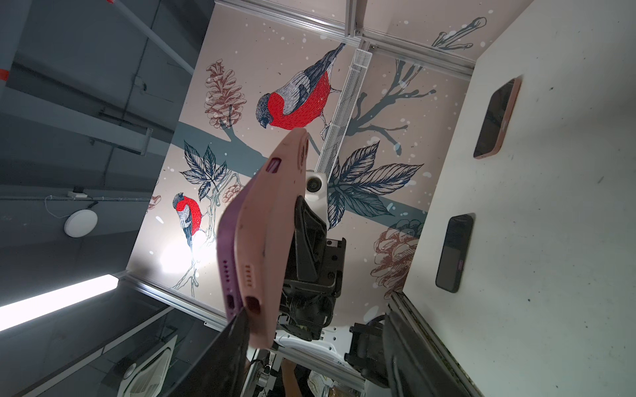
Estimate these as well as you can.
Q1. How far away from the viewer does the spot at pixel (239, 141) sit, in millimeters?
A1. about 822 mm

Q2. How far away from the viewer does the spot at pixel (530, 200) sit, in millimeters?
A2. about 329 mm

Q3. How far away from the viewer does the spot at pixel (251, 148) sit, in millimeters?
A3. about 817 mm

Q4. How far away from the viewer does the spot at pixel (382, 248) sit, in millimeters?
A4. about 757 mm

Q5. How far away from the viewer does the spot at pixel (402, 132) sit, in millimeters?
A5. about 765 mm

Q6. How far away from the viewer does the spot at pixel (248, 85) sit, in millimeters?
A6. about 824 mm

